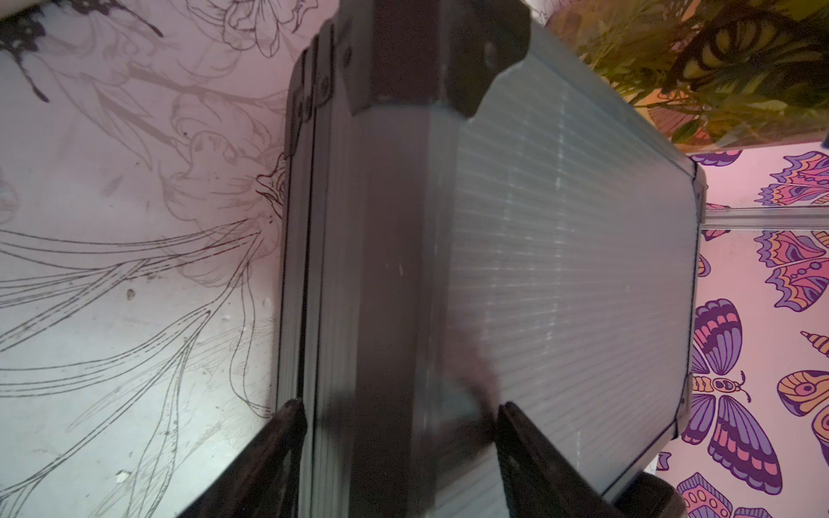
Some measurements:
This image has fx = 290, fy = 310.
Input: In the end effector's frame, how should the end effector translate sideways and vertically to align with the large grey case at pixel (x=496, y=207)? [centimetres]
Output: Right by 2.9 centimetres, then up by 6.0 centimetres
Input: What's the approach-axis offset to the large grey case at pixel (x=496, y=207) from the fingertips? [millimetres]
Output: 22 millimetres
